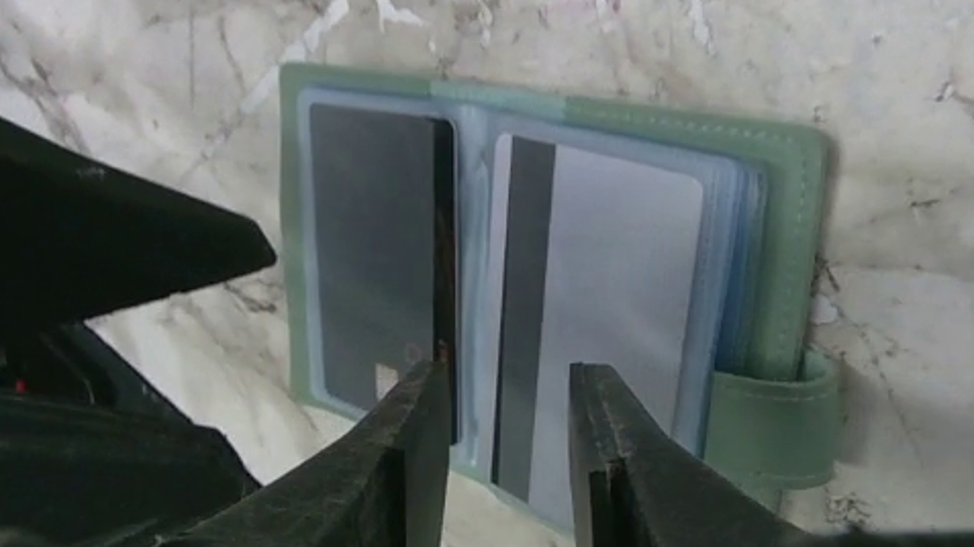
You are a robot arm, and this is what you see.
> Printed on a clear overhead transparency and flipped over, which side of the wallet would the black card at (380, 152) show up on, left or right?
right
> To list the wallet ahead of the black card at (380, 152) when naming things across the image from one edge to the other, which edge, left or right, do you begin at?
right
